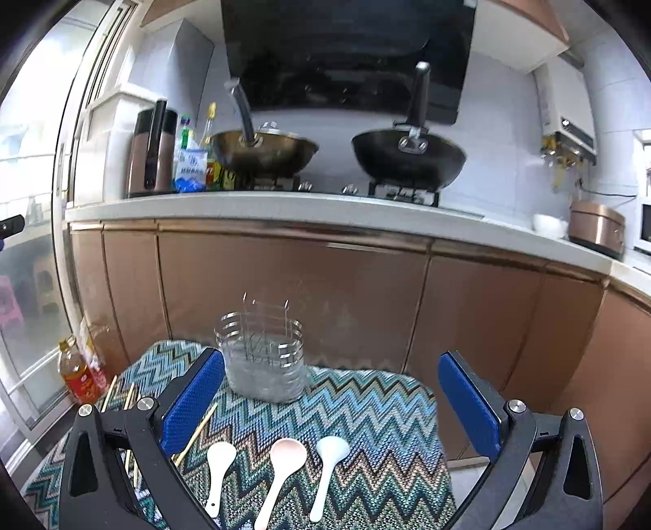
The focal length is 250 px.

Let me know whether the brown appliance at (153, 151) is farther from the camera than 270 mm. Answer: yes
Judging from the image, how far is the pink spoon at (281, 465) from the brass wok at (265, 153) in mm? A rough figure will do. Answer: 665 mm
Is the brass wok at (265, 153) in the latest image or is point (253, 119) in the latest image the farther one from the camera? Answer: point (253, 119) in the latest image
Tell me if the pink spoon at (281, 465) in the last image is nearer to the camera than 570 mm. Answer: yes
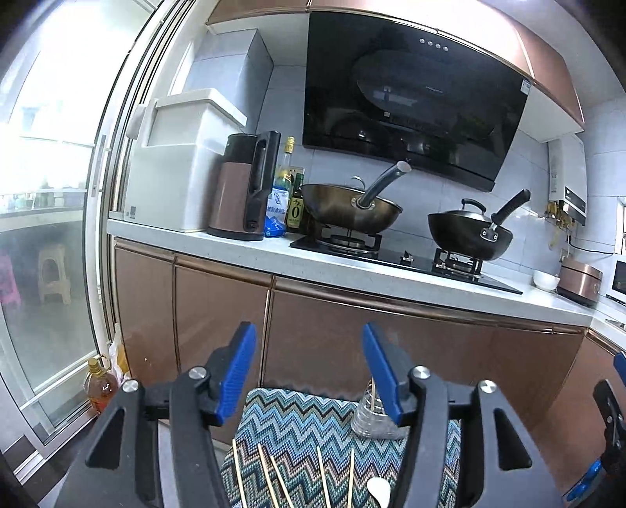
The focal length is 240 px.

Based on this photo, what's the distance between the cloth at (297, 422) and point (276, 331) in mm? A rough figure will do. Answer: 215 mm
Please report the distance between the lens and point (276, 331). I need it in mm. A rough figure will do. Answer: 523 mm
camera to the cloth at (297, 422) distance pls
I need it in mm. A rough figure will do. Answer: 439 mm
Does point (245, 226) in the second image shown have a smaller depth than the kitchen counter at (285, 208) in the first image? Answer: no
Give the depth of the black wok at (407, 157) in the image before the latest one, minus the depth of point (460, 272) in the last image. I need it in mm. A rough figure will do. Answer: -157 mm
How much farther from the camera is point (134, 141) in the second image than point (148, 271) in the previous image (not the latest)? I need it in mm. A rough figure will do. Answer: 163 mm
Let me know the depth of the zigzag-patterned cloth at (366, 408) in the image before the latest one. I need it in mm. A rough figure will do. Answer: 388 mm
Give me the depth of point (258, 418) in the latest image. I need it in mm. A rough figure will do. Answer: 419 mm
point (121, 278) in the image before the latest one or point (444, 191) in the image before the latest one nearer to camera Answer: point (121, 278) in the image before the latest one
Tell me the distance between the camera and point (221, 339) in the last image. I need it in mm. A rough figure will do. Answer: 548 mm
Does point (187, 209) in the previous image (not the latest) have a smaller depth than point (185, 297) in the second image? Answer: yes
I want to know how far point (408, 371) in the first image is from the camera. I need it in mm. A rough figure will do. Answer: 497 mm
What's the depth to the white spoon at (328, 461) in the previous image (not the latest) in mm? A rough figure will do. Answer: 275 mm
